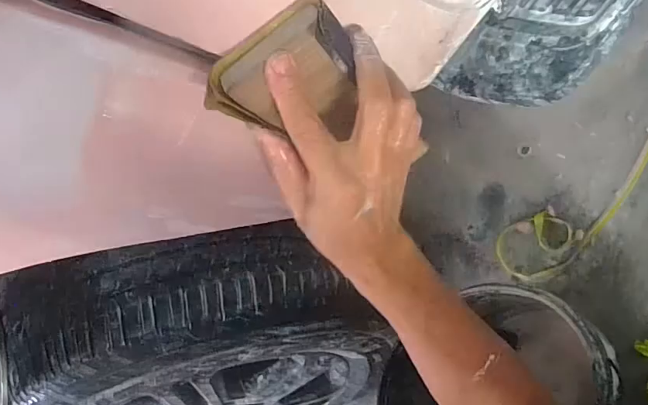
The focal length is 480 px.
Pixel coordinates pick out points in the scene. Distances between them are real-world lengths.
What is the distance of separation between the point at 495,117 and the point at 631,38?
13.07 inches

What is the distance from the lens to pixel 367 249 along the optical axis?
32.5 cm

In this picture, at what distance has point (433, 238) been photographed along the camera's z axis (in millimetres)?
959

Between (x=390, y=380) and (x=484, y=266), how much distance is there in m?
0.356

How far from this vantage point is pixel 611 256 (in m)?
0.701

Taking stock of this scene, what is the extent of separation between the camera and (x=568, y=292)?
0.743 metres

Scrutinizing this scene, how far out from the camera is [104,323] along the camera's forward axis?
18.47 inches

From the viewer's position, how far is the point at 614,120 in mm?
747

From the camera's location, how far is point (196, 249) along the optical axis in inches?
21.35

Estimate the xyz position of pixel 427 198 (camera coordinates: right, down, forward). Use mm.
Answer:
(216, -6, 983)

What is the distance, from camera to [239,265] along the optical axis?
1.793 feet

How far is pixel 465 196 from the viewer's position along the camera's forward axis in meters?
0.934

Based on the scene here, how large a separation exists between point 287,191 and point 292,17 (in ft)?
0.387

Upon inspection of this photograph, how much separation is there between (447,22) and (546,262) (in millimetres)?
579

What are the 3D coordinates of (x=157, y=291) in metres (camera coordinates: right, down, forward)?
(-0.183, 0.101, 0.497)

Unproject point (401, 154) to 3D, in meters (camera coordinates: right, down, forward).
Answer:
(0.052, -0.032, 0.317)
